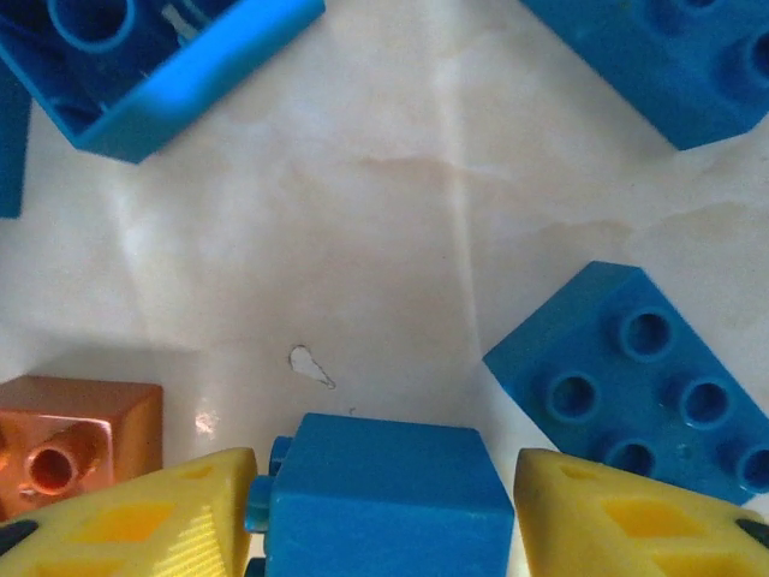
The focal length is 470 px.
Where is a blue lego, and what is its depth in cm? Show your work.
Location: (385, 469)
Edge pixels: (272, 495), (506, 495)
Apparent span = 506 - 272 = 234 px
Actual span ≈ 3.7 cm
Depth = focal length × actual span / apparent span = 470 × 3.7 / 234 = 7.4 cm
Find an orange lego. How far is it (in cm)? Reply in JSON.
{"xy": [72, 445], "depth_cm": 8.1}
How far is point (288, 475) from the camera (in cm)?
7.6
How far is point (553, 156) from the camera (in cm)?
9.7
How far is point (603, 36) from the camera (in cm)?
8.4
